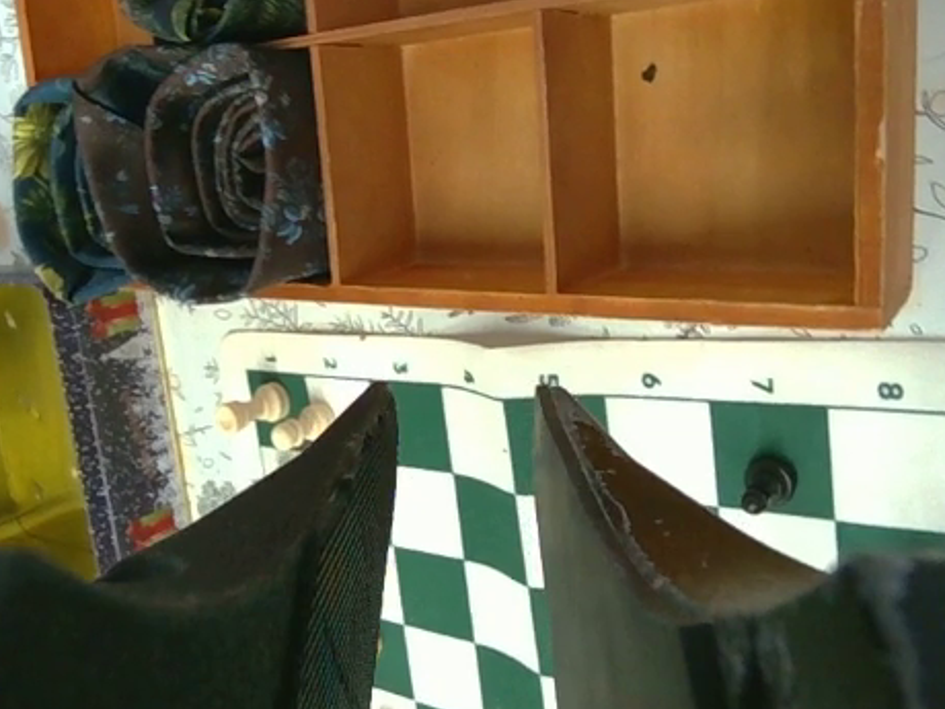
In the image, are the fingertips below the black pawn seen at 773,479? no
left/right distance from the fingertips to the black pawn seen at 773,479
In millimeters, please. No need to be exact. right 95
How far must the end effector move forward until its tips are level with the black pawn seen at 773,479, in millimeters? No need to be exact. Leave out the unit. 51
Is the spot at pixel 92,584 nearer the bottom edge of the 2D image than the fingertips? yes
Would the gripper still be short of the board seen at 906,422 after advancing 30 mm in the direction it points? yes
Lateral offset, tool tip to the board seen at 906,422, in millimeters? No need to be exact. right 127
